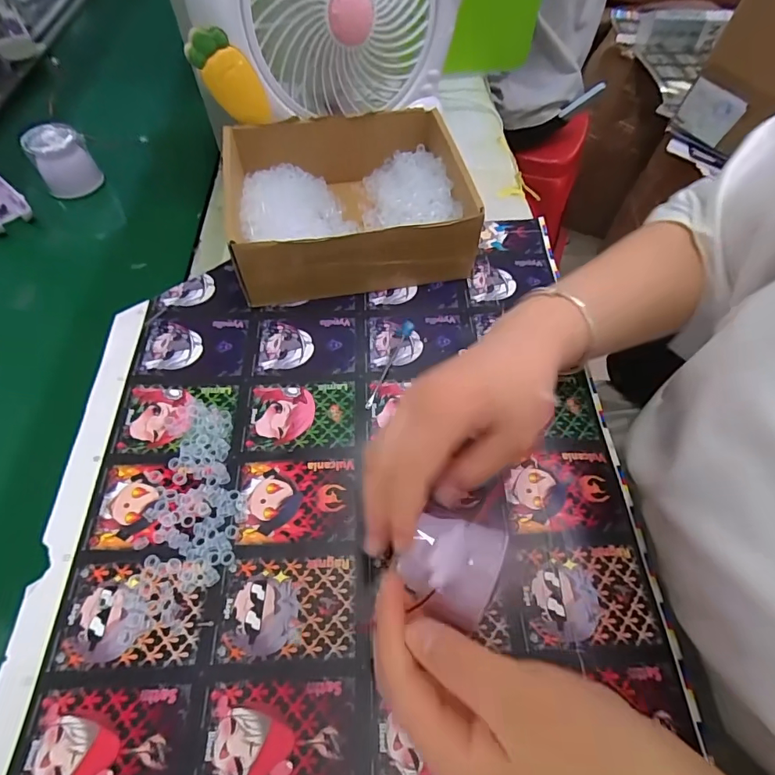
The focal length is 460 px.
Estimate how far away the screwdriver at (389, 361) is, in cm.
37.2
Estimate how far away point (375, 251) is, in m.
0.397
